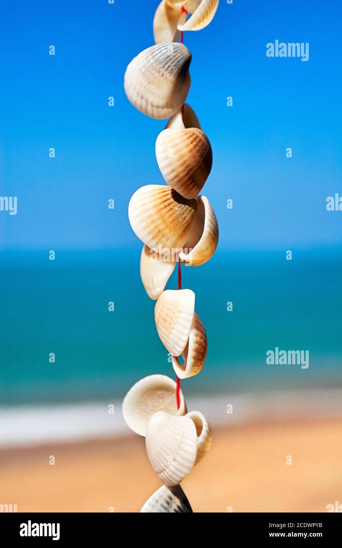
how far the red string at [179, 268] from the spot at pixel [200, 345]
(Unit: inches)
~1.4 inches.
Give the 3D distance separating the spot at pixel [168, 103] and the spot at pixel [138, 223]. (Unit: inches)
~2.0 inches.
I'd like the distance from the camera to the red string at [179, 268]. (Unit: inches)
~11.5 inches.
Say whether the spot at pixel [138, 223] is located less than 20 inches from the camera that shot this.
Yes.
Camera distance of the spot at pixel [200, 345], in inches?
~11.0 inches.
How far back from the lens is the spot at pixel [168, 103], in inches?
~11.0 inches.
